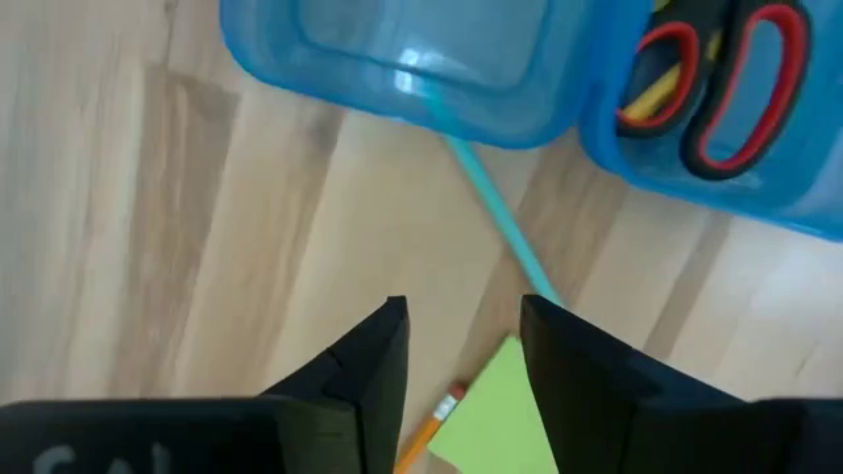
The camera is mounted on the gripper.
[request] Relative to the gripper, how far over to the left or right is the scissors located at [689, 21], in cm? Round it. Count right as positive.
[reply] 9
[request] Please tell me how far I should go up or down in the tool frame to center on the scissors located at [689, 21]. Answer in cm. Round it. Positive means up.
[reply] 8
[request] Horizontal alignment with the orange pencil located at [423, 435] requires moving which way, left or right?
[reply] left
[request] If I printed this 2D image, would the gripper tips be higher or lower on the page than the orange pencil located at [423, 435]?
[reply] higher
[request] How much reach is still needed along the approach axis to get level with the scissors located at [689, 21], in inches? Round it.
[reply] 3
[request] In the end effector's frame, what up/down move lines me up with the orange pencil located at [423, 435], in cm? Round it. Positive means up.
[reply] -11
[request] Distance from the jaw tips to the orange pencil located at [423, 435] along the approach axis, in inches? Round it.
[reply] 3
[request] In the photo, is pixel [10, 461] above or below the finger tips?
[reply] below
